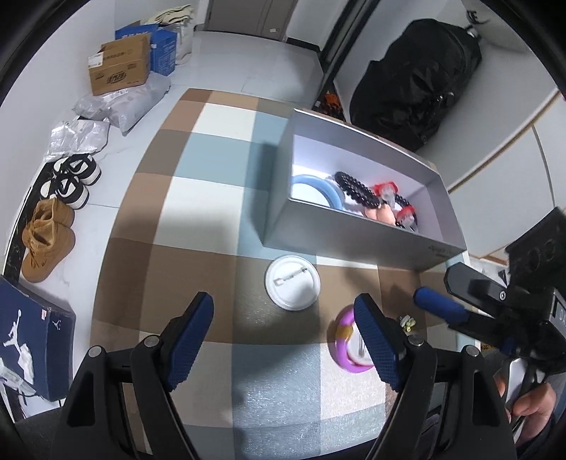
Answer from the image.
<question>The white round pin badge located at (x=293, y=283) further away than the black backpack located at (x=414, y=81)? Yes or no?</question>
<answer>No</answer>
<question>Can you tell me which is farther away, the small green-yellow trinket located at (x=408, y=323) or the silver box located at (x=354, y=230)? Use a full sentence.</question>
<answer>From the camera's viewpoint, the farther of the small green-yellow trinket located at (x=408, y=323) and the silver box located at (x=354, y=230) is the small green-yellow trinket.</answer>
<question>depth of point (x=386, y=299)
I need it in meters. Use a full sentence.</question>
<answer>The camera is separated from point (x=386, y=299) by 0.179 m.</answer>
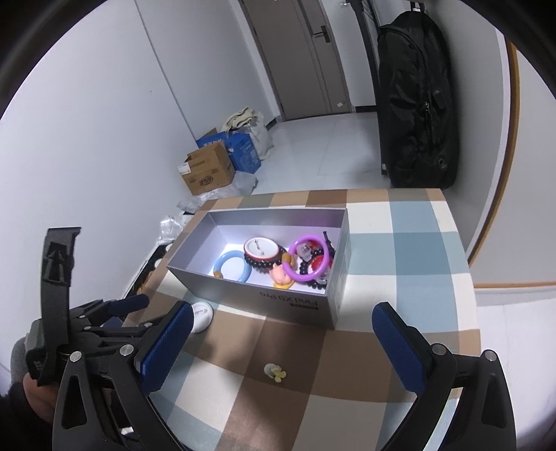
<question>Point (x=228, y=161) further away than point (x=320, y=80)? Yes or no?</question>
<answer>No</answer>
<question>Can you tell me which is farther away, the black bag located at (x=417, y=104) or the white round badge located at (x=202, y=314)? Use a full sentence.</question>
<answer>From the camera's viewpoint, the farther of the black bag located at (x=417, y=104) and the white round badge located at (x=202, y=314) is the black bag.</answer>
<question>depth of the grey open box located at (x=254, y=288)
I need it in meters. Use a full sentence.</question>
<answer>The camera is separated from the grey open box located at (x=254, y=288) by 0.165 m.</answer>
